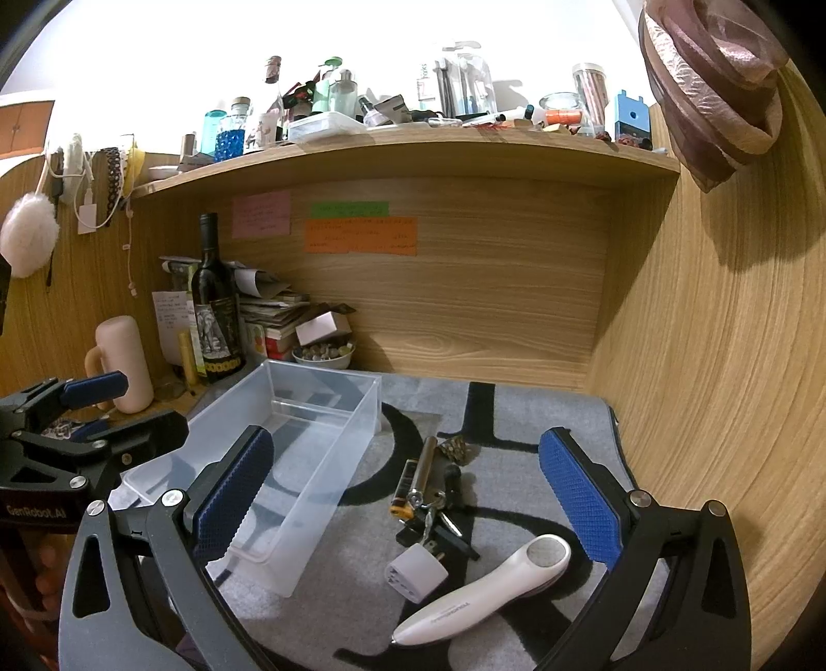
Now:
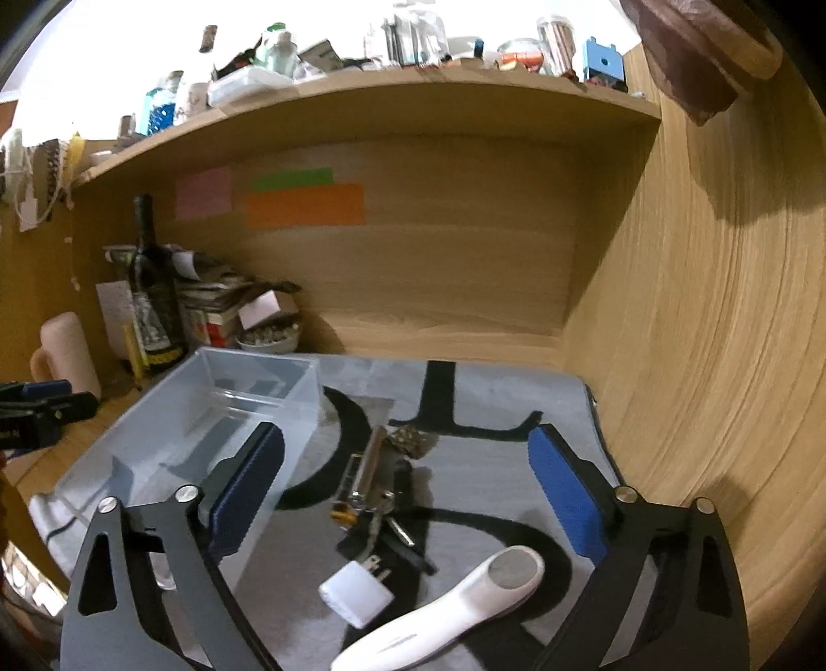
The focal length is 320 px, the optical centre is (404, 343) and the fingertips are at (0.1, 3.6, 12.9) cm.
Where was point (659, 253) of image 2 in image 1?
[674, 291]
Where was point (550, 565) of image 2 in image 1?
[575, 553]
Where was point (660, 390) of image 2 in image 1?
[670, 410]
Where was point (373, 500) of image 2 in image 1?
[428, 498]
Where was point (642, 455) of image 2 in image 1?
[655, 467]
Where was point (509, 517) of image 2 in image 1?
[542, 516]
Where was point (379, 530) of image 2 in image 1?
[433, 523]
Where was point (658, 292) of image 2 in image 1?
[672, 325]
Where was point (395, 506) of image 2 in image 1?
[447, 503]
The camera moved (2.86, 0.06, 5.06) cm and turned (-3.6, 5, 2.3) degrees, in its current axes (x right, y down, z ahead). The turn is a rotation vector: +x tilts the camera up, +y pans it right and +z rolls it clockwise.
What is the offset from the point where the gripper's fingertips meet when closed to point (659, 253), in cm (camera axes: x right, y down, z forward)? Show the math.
Match in image 1: (674, 291)
Lens distortion: too large to triangulate
Estimated depth: about 20.8 cm
Right of the camera: about 22.6 cm
Down from the camera: about -8.0 cm
From the fingertips = (right, down, depth) - fingertips = (22.6, -8.0, 20.8) - (0.1, 3.6, 12.9) = (22.5, -11.6, 7.9) cm
Between the fingers? no
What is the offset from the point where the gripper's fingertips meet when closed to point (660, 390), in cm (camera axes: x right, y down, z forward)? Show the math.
Match in image 1: (670, 410)
Lens distortion: too large to triangulate
Estimated depth: about 20.7 cm
Right of the camera: about 21.9 cm
Down from the camera: about 4.1 cm
From the fingertips = (right, down, depth) - fingertips = (21.9, 4.1, 20.7) - (0.1, 3.6, 12.9) = (21.8, 0.5, 7.8) cm
Between the fingers? no
